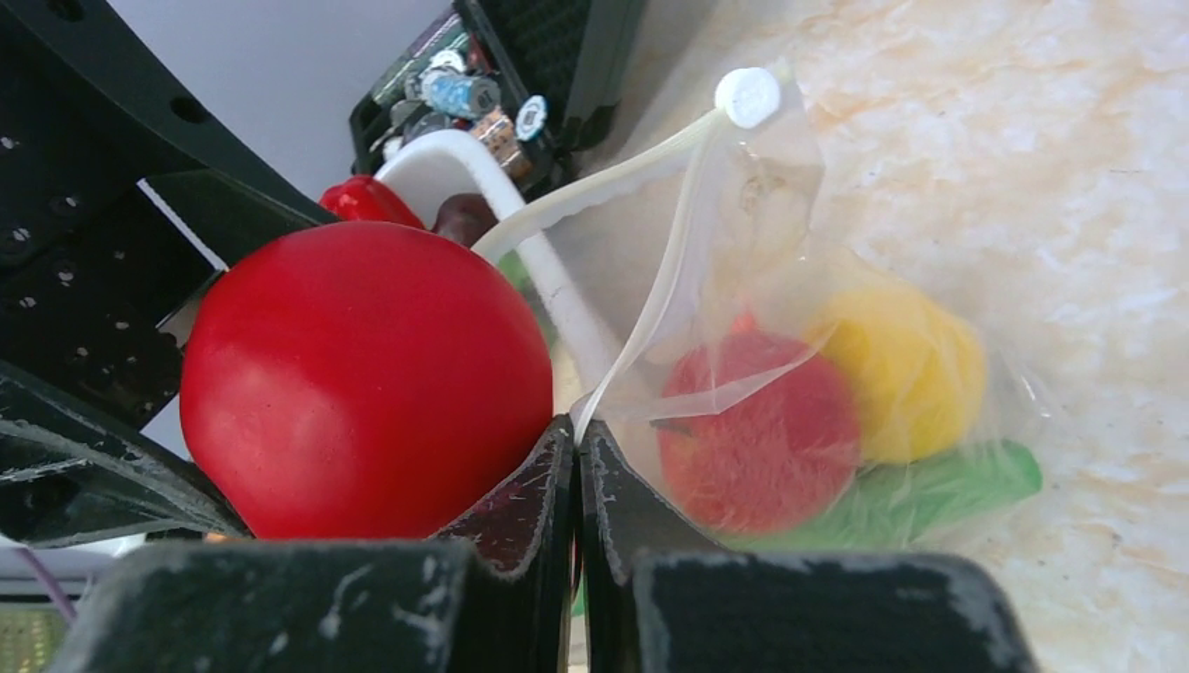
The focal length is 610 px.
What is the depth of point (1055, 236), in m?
0.329
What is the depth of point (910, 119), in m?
0.396
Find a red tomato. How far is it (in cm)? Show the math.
Location: (369, 379)
Edge pixels: (182, 379), (550, 379)
Size in the image = 550 − 182 = 368 px
True size ≈ 7.3 cm
Depth = focal length × true size / size in the image = 610 × 7.3 / 368 = 12.1 cm
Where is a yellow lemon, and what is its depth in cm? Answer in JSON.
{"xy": [902, 347], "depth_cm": 24.3}
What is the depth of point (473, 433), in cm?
11.8
